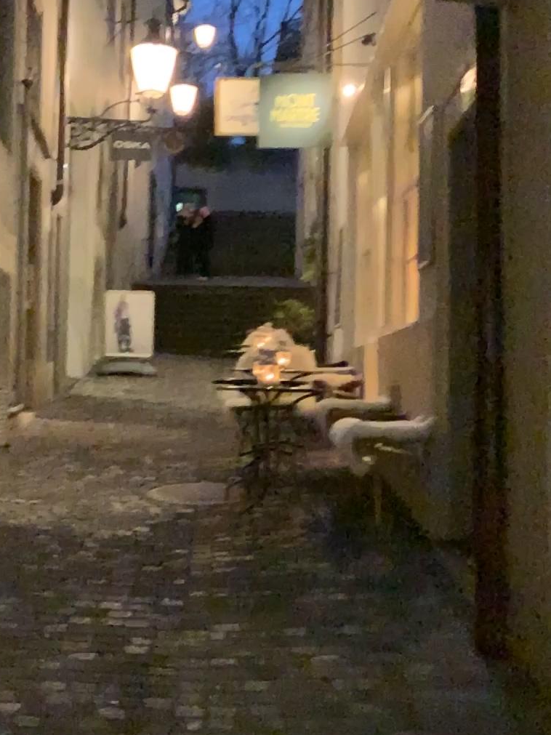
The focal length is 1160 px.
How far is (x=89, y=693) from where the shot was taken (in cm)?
355

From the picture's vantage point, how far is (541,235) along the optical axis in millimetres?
3780

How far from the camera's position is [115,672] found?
148 inches

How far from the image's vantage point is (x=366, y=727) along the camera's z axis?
11.1 ft

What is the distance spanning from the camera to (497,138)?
422cm

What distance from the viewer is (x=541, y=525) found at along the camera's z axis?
3.78 meters

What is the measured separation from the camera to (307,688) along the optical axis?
368 cm

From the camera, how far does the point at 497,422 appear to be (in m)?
4.28
